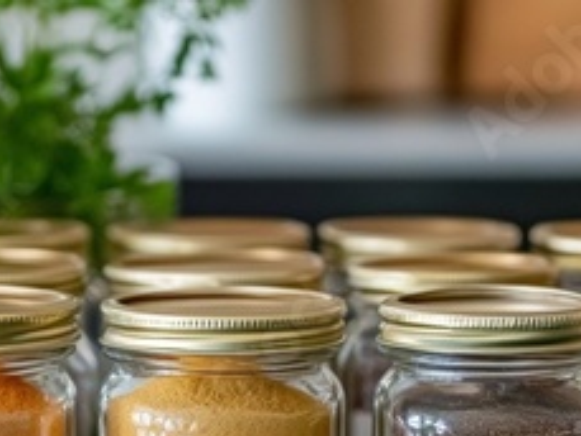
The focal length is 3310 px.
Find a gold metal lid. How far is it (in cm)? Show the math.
Position in the image: (224, 320)
Edge pixels: (105, 323), (343, 320)
Span in pixels = √((343 - 105)² + (323 - 320)²) = 238 px
True span ≈ 6.4 cm
Distance from the camera = focal length · true span / span in pixels = 3310 · 6.4 / 238 = 89.0 cm
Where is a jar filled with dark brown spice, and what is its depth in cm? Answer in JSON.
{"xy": [483, 429], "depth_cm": 88.4}
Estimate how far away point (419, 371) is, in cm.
89.6
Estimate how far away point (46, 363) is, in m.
0.91
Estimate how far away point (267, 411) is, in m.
0.89
